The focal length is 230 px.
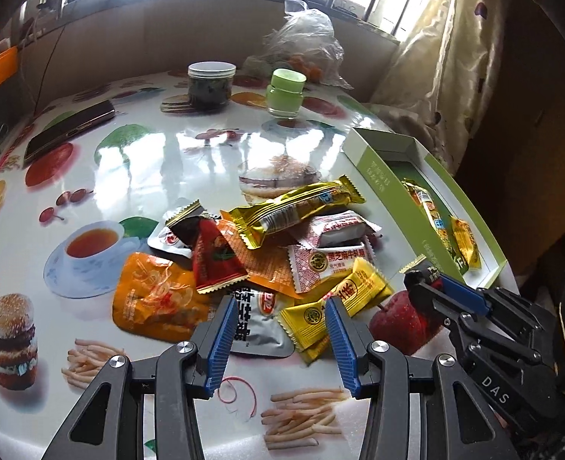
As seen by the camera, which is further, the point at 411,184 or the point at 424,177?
the point at 424,177

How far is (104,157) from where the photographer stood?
7.69 inches

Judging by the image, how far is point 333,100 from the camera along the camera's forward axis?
420mm

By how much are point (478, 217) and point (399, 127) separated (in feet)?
1.51

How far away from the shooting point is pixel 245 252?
0.16 m

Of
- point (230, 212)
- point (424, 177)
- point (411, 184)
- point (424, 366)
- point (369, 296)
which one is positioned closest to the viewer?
point (424, 366)

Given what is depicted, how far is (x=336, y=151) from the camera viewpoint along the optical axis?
0.29 m

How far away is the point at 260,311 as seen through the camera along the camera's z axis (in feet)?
0.45

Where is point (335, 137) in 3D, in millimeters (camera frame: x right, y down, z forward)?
(76, -133, 312)

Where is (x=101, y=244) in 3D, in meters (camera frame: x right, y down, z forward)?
(-0.140, 0.009, 0.142)

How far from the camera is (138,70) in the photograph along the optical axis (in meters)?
0.37

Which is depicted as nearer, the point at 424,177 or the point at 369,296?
the point at 369,296

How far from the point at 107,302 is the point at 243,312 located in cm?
9.6

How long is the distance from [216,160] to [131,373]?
0.676 feet

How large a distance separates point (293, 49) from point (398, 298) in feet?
1.61

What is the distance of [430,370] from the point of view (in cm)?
6.0

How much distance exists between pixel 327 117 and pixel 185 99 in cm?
23.1

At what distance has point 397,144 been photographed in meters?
0.32

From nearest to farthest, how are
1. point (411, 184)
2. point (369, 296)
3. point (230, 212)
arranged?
1. point (369, 296)
2. point (230, 212)
3. point (411, 184)

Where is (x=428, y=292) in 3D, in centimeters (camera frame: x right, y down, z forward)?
(9.9, 4.0, 13.1)

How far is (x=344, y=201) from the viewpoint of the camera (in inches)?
8.02

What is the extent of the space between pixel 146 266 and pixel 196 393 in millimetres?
104

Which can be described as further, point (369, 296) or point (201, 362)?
point (369, 296)
